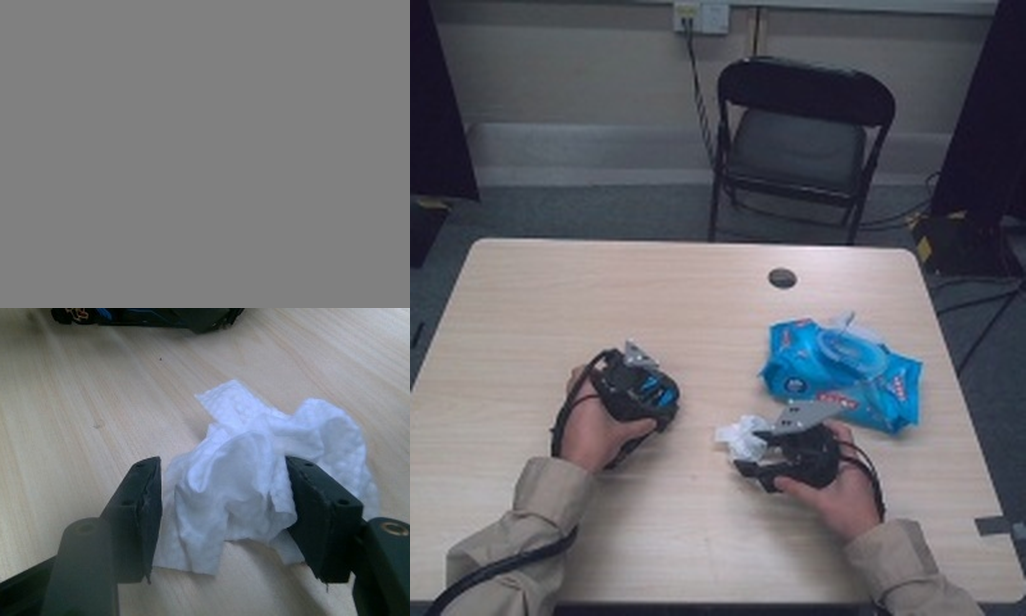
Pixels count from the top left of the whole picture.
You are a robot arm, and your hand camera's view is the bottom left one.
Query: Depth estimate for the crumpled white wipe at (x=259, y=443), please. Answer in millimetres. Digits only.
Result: 91
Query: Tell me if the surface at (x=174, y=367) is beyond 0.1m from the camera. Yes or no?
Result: Yes.
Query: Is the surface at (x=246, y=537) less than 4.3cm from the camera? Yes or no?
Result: No.
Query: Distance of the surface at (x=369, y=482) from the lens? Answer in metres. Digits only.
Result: 0.102
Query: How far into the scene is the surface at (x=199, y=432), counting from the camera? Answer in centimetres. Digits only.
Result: 13.6
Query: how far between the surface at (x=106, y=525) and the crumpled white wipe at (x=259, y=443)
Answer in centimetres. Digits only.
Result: 5.3
